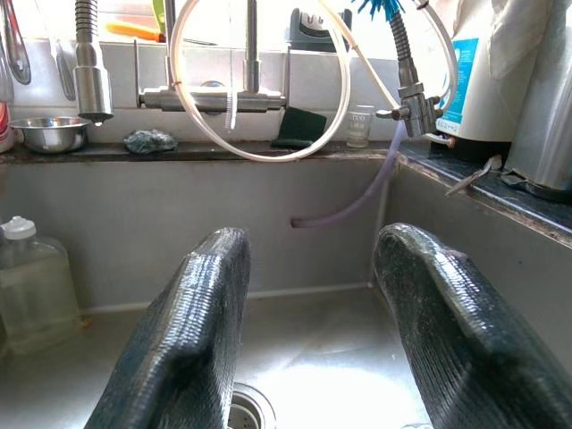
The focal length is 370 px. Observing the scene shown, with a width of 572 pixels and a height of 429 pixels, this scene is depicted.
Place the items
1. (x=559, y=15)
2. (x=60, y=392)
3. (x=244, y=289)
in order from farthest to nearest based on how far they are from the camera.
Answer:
1. (x=60, y=392)
2. (x=559, y=15)
3. (x=244, y=289)

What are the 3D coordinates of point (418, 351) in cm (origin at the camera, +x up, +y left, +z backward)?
(-2.9, -2.8, -7.6)

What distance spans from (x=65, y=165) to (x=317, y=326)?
39.9 centimetres

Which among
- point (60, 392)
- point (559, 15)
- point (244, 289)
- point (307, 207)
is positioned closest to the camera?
point (244, 289)

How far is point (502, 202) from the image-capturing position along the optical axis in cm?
34.2

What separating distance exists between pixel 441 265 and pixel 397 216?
0.458m

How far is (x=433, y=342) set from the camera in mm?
70

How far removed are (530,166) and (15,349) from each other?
63.2 cm

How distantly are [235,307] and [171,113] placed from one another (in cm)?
45.1

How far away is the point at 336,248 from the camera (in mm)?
566

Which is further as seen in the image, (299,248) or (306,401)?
(299,248)

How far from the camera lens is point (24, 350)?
1.443 ft

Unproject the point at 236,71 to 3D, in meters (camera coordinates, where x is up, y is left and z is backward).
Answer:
(0.198, 0.071, -0.482)

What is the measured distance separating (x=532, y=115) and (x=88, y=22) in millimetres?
419

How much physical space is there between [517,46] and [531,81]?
0.045m

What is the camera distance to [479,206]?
0.363 metres

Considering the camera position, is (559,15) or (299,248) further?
(299,248)

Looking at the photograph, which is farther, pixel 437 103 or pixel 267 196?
pixel 267 196

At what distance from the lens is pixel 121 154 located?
0.448 meters

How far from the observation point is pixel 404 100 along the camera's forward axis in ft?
1.203

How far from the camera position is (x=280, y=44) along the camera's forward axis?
0.501m

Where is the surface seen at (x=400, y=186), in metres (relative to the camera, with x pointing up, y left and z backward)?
(0.043, -0.159, -0.499)

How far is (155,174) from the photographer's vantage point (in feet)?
1.529
